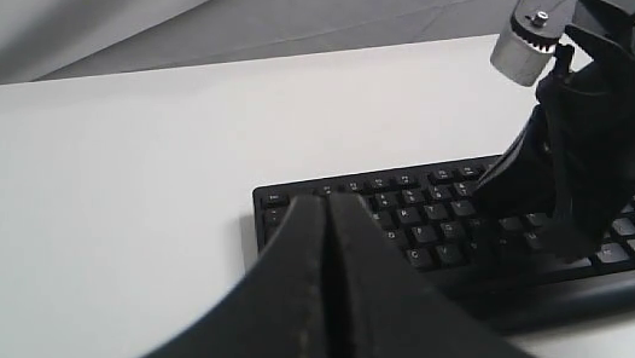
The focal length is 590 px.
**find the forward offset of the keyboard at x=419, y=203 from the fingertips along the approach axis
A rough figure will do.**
24 centimetres

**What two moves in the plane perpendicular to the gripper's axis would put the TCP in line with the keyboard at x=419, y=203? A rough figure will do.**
right: 6 centimetres and down: 13 centimetres

